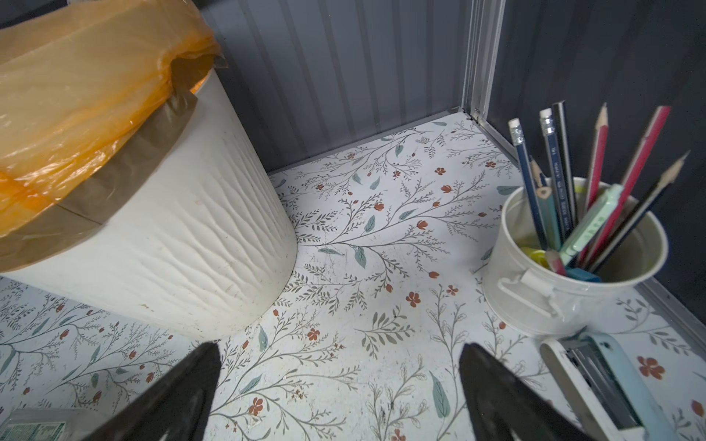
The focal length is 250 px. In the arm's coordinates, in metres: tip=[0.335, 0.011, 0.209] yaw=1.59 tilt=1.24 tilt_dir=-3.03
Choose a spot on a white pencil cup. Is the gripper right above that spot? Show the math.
White pencil cup: pixel (545, 304)
Spot straight below the gripper: (391, 421)
Gap right in the picture ≈ 0.134 m
Gap up in the picture ≈ 0.054 m
Picture right, in the arm's axes = (cos(yaw), sin(yaw)) = (cos(1.59), sin(1.59)) = (-0.019, 1.000)
Picture up, in the arm's axes = (-sin(yaw), cos(yaw)) = (-1.000, -0.019)
Move = gap right × picture right + gap up × picture up = 0.134 × (-0.019, 1.000) + 0.054 × (-1.000, -0.019) = (-0.057, 0.133) m
New position = tip + move = (0.335, 0.011) + (-0.057, 0.133) = (0.278, 0.144) m
Distance to move = √((-0.057)² + 0.133²) = 0.145 m
Lined up (within 0.02 m)? 0.145 ≥ 0.02, so no
